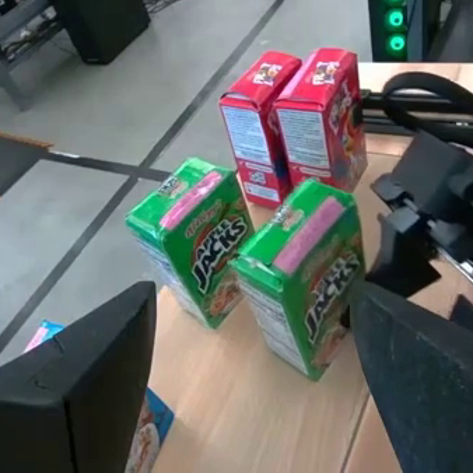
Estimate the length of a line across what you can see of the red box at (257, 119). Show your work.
Real size: about 13.1 cm
Opposite edges: (251, 200), (262, 56)
Size in pixels = sqrt((262 - 251)^2 + (200 - 56)^2) = 144 px
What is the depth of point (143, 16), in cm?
350.4
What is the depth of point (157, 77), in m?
3.01
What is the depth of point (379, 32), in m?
2.12
